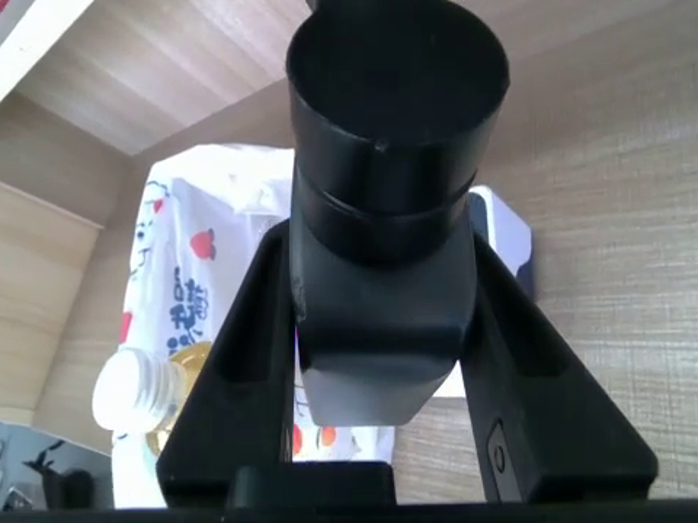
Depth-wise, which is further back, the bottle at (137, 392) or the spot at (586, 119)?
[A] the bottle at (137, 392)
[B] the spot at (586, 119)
[B]
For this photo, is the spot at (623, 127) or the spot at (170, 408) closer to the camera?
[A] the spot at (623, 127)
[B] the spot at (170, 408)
[B]
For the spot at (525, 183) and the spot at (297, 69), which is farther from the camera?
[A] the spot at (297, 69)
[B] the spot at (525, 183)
[B]
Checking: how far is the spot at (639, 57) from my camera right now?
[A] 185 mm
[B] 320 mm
[B]
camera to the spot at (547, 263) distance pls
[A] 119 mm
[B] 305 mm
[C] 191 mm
[B]
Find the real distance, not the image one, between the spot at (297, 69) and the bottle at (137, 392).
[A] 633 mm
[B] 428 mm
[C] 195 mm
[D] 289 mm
[C]
